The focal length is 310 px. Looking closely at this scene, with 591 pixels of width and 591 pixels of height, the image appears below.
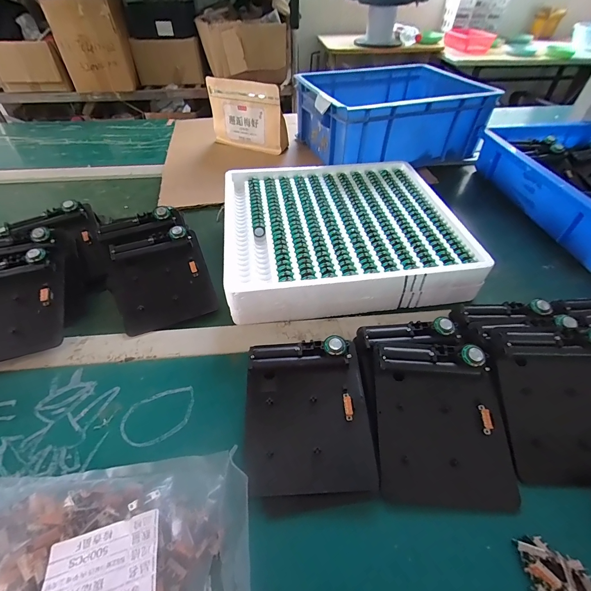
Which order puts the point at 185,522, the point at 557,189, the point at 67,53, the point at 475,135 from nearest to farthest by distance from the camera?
the point at 185,522 < the point at 557,189 < the point at 475,135 < the point at 67,53

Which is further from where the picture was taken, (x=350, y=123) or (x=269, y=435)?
(x=350, y=123)

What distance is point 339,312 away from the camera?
1.260 feet

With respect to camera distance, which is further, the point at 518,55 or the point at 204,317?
the point at 518,55

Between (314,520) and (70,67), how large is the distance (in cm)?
204.7

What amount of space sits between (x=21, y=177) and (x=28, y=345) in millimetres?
491

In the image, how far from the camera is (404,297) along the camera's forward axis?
381 millimetres

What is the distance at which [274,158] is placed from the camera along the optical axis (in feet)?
2.271

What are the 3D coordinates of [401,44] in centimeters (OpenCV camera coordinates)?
(58.9, -139.6, 171.4)

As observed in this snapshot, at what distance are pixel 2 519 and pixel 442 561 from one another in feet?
1.089

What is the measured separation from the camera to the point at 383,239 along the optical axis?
41.1 cm

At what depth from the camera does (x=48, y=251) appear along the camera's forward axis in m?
0.379

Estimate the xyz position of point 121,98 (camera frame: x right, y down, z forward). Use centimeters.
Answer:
(-98.2, -111.1, 174.3)

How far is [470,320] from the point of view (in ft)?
1.088

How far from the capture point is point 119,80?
1520 mm

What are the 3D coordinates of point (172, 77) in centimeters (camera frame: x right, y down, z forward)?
(-64.7, -115.0, 162.4)

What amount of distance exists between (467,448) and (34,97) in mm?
2301

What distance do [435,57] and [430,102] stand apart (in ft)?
5.344

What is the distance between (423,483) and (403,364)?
0.097 meters

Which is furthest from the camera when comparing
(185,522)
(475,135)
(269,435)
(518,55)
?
(518,55)

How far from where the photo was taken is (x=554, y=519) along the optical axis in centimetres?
24.3

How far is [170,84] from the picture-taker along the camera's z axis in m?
1.649
